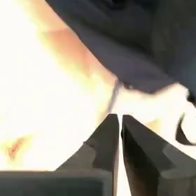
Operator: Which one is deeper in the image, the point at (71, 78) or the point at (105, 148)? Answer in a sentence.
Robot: Between the point at (105, 148) and the point at (71, 78), the more distant from the lens is the point at (71, 78).
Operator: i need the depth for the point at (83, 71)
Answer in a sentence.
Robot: Relative to the camera, the point at (83, 71) sits at a depth of 21.4 cm.
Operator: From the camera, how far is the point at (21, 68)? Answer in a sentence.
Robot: The distance between the lens and the point at (21, 68) is 19.1 cm.
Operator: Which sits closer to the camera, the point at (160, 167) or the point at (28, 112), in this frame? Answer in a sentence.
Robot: In the depth comparison of the point at (160, 167) and the point at (28, 112), the closer one is the point at (160, 167).
